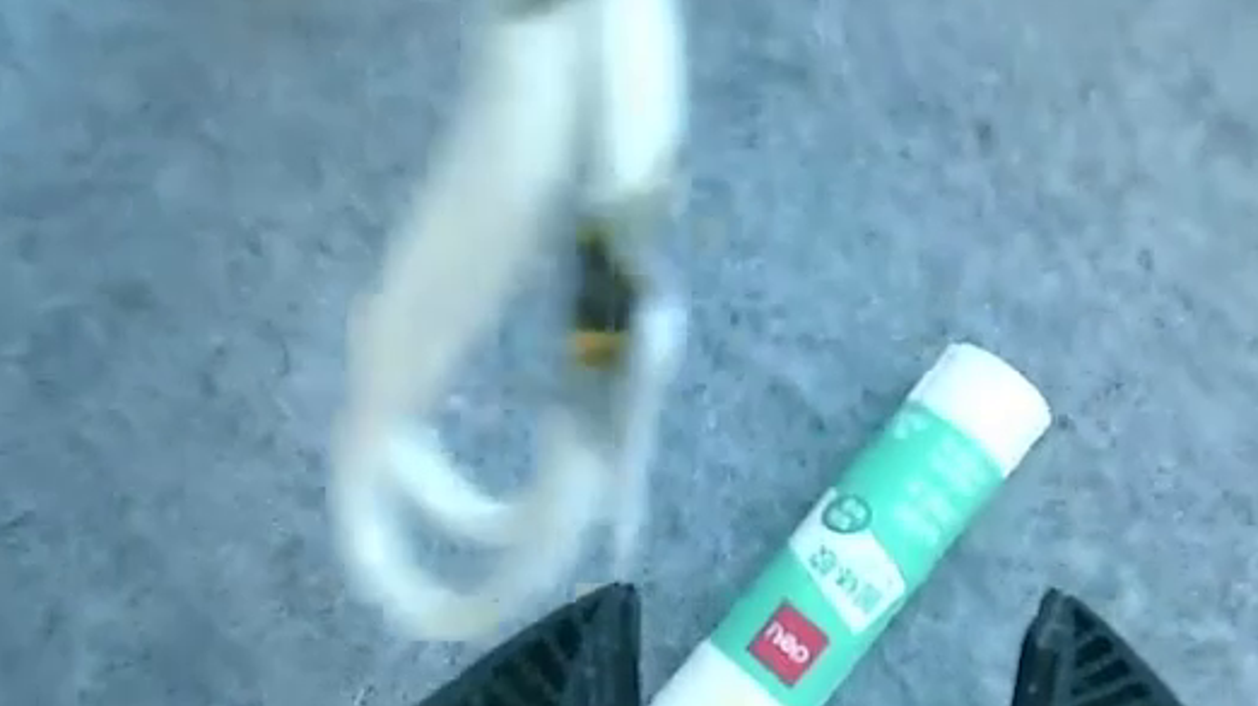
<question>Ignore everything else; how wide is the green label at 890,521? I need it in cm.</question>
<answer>About 1.9 cm across.</answer>
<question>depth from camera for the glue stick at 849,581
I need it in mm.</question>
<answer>That's 157 mm.</answer>
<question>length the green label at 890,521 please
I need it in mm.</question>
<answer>47 mm or so.</answer>
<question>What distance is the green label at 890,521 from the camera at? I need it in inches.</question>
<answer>Close to 6.2 in.</answer>
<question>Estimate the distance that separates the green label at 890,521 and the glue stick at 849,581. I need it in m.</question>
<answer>Close to 0.011 m.</answer>
